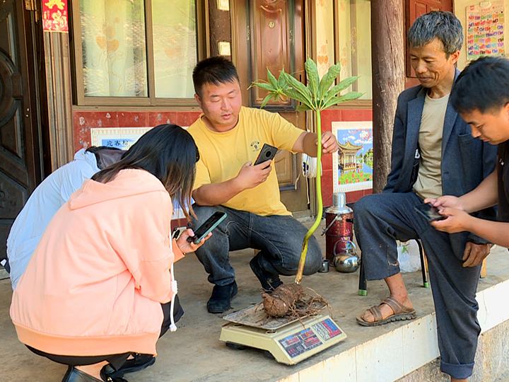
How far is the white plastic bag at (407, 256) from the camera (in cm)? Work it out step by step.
Edge pixels: (409, 240), (409, 272)
Real span ≈ 22.7 cm
Span in the image = 272 - 240 = 32 px
Focal length ≈ 550 px
Depth = focal length · real span / span in the image = 550 · 22.7 / 32 = 390.2 cm
